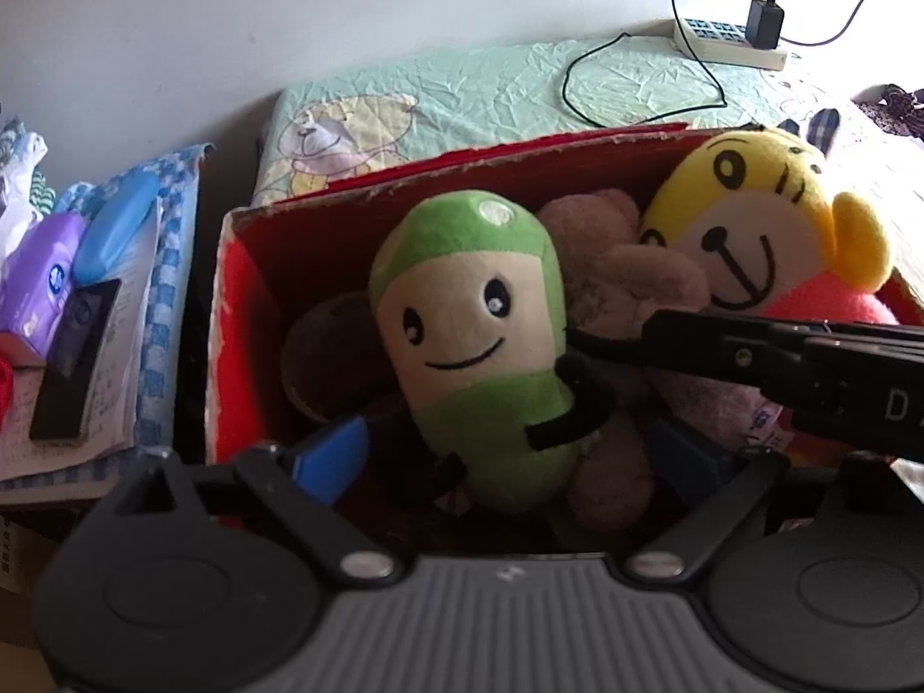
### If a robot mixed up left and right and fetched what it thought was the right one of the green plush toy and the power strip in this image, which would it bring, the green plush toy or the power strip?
The green plush toy.

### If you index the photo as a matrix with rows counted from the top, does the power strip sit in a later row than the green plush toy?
No.

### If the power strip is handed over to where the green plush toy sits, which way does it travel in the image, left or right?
Left.

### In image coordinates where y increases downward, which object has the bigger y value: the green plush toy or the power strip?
The green plush toy.

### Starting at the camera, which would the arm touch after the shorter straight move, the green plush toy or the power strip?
The green plush toy.

